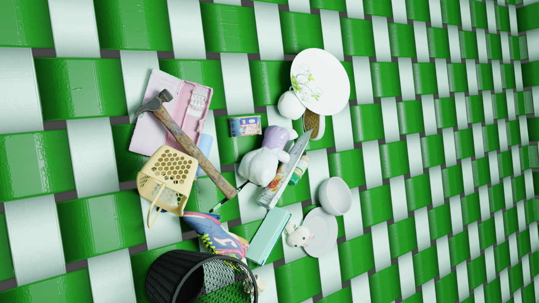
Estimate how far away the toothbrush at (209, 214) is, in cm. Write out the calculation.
Edge pixels: (156, 209), (220, 217)
Actual size across the view ≈ 18.0 cm
Apparent size = √((220 − 156)² + (217 − 209)²) = 64 px
Focal length ≈ 390 px
Distance from the camera = focal length × actual size ÷ apparent size = 390 × 18.0 ÷ 64 = 109.7 cm
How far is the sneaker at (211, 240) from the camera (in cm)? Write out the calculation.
Edge pixels: (188, 211), (246, 263)
Actual size across the view ≈ 21.4 cm
Apparent size = √((246 − 188)² + (263 − 211)²) = 78 px
Distance from the camera = focal length × actual size ÷ apparent size = 390 × 21.4 ÷ 78 = 107.0 cm
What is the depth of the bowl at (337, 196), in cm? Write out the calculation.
Edge pixels: (335, 176), (335, 215)
Actual size across the view ≈ 13.6 cm
Apparent size = 215 − 176 = 39 px
Distance from the camera = focal length × actual size ÷ apparent size = 390 × 13.6 ÷ 39 = 136.0 cm
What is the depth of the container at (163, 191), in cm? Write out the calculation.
Edge pixels: (174, 148), (149, 228)
Actual size across the view ≈ 20.1 cm
Apparent size = √((174 − 149)² + (228 − 148)²) = 84 px
Distance from the camera = focal length × actual size ÷ apparent size = 390 × 20.1 ÷ 84 = 93.3 cm
